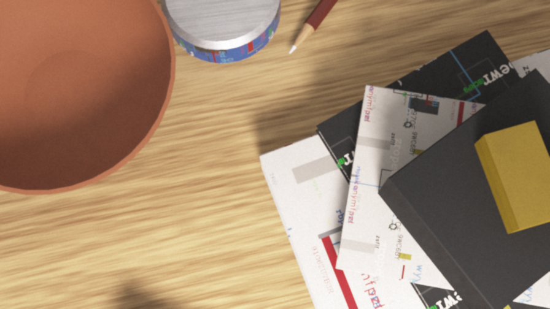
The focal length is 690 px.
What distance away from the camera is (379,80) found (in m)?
0.50

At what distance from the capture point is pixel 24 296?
1.532 ft

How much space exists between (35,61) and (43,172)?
90 mm

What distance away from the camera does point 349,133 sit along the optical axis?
1.450 feet

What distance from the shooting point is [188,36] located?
0.47 metres

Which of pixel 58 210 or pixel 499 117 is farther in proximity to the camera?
pixel 58 210

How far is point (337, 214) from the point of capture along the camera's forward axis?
17.37 inches

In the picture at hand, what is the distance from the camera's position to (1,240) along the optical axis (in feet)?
1.56

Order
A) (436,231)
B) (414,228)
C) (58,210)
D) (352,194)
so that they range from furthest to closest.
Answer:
(58,210), (352,194), (414,228), (436,231)

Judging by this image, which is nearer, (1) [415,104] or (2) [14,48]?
(1) [415,104]

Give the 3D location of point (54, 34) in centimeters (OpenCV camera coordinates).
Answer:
(-16.2, -8.9, 50.6)

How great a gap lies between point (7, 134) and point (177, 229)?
13.8cm

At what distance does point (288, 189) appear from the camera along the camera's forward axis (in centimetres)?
44.6

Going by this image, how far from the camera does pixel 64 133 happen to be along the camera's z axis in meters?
0.49

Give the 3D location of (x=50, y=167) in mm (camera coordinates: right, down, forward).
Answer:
(-154, 9, 473)

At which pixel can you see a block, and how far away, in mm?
[517, 175], 358 mm

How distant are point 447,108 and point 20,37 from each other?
306 millimetres

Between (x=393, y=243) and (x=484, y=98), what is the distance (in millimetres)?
115
